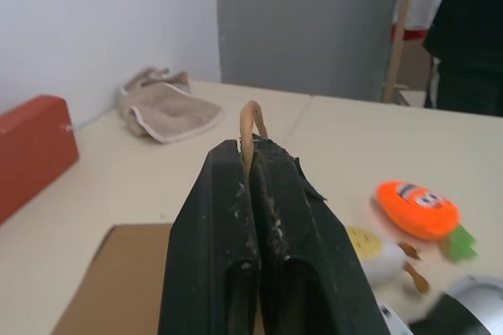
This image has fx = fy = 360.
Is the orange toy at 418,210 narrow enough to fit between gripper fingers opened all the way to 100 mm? yes
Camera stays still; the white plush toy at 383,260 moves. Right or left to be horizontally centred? left
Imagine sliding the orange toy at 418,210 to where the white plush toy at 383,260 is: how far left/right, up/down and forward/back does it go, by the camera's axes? left 64 mm; down 34 mm; back 54 mm
